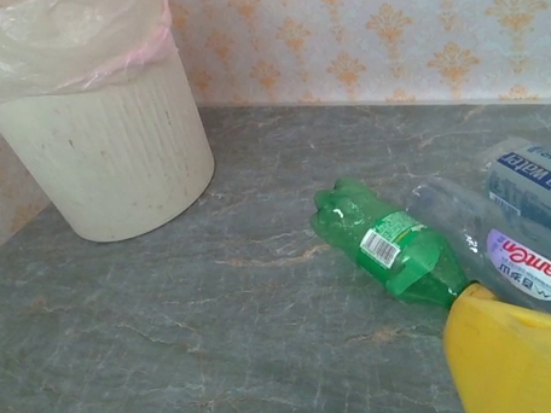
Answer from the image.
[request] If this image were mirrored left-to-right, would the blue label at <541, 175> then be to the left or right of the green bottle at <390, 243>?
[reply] left
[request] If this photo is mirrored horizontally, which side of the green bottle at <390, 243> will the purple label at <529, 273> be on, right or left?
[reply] left
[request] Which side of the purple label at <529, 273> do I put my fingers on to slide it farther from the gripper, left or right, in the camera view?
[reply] left
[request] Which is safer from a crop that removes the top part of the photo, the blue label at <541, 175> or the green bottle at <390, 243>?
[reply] the green bottle
